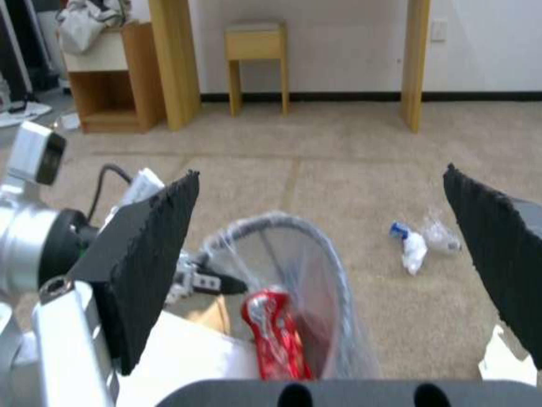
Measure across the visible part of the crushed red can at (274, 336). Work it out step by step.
Actual span ≈ 4.3 cm
Endpoints: (255, 342), (297, 331)
Span in pixels = sqrt((297 - 255)^2 + (342 - 331)^2) = 43 px
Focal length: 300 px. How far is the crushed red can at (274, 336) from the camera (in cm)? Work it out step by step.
Depth = focal length * actual span / span in pixels = 300 * 4.3 / 43 = 30.0 cm
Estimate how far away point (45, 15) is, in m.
2.563
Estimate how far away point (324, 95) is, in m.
2.068
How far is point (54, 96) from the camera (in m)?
2.560
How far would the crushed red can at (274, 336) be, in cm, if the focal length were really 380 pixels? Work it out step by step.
Depth = focal length * actual span / span in pixels = 380 * 4.3 / 43 = 38.0 cm
